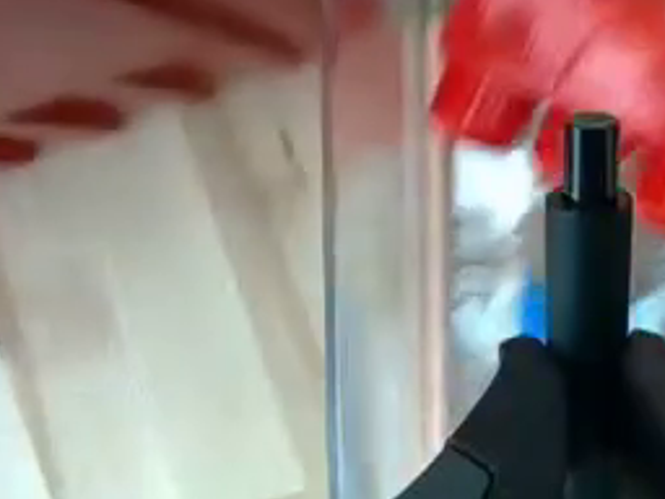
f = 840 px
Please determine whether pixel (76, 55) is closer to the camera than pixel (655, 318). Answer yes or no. yes
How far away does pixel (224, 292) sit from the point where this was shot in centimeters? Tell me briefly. 29.1 cm from the camera.
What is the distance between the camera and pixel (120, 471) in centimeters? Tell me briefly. 30.6 cm, roughly.
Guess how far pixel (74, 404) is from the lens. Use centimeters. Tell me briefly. Maybe 30.8 cm.
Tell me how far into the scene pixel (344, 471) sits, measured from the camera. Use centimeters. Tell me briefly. It's about 28.5 cm away.
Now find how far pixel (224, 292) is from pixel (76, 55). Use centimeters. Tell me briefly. Approximately 10.1 cm.
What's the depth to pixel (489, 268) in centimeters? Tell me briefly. Roughly 26.7 cm.
